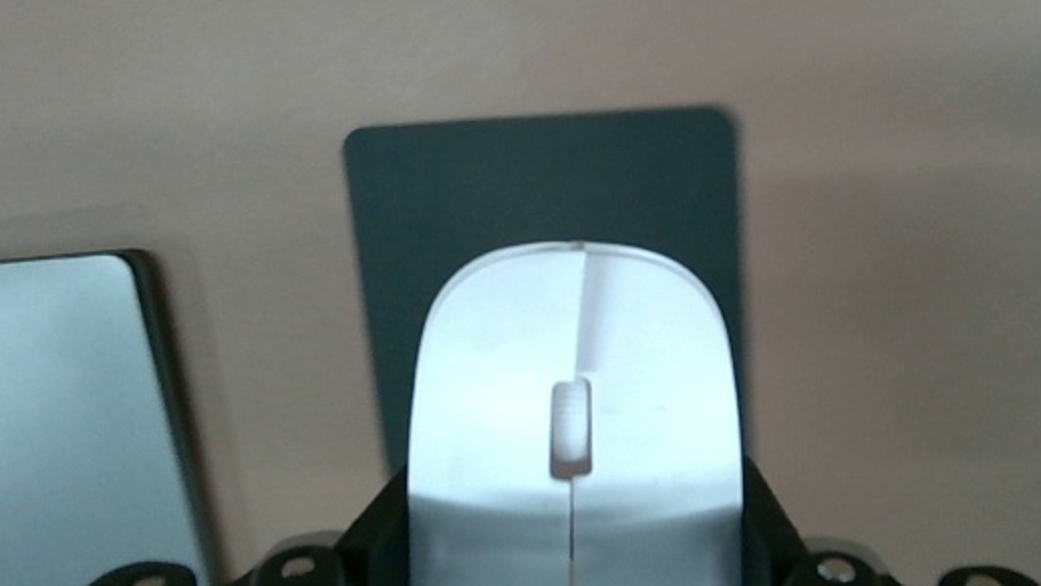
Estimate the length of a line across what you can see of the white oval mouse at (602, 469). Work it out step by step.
Real size ~ 5.4 cm
Opposite edges: (409, 469), (739, 469)
Apparent size = 739 - 409 = 330 px
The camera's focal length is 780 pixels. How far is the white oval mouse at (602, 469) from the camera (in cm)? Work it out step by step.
Distance from the camera = focal length * real size / apparent size = 780 * 5.4 / 330 = 12.8 cm
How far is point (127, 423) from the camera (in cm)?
35.2
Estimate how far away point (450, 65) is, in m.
0.32
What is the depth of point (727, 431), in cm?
13.0
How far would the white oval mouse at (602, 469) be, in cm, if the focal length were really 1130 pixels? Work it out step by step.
Distance from the camera = focal length * real size / apparent size = 1130 * 5.4 / 330 = 18.5 cm
